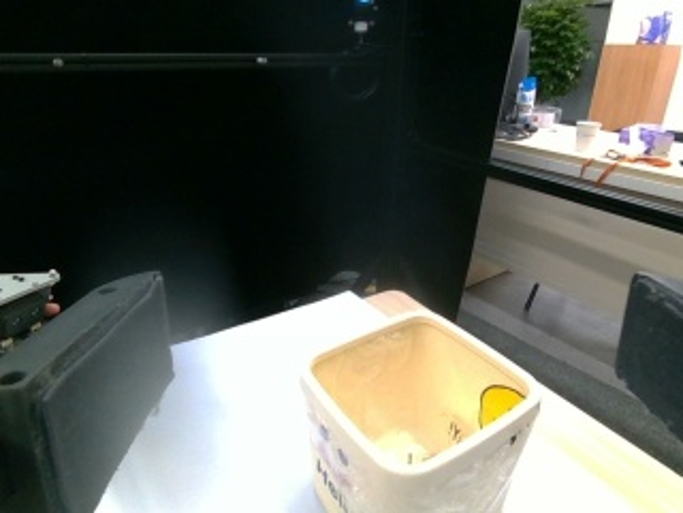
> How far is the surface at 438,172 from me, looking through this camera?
Maybe 150.5 cm.
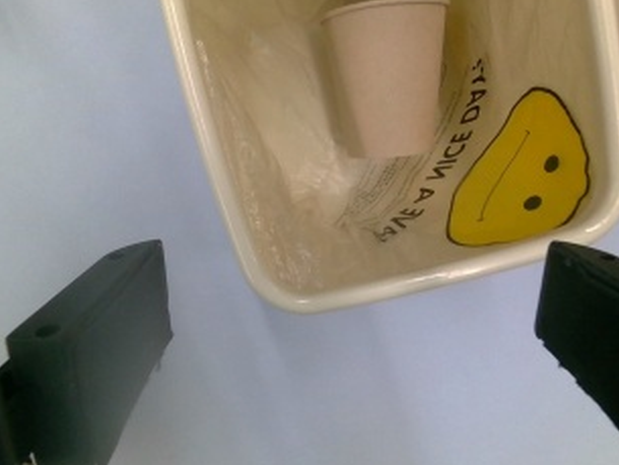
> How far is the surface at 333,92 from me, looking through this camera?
Maybe 29.4 cm.
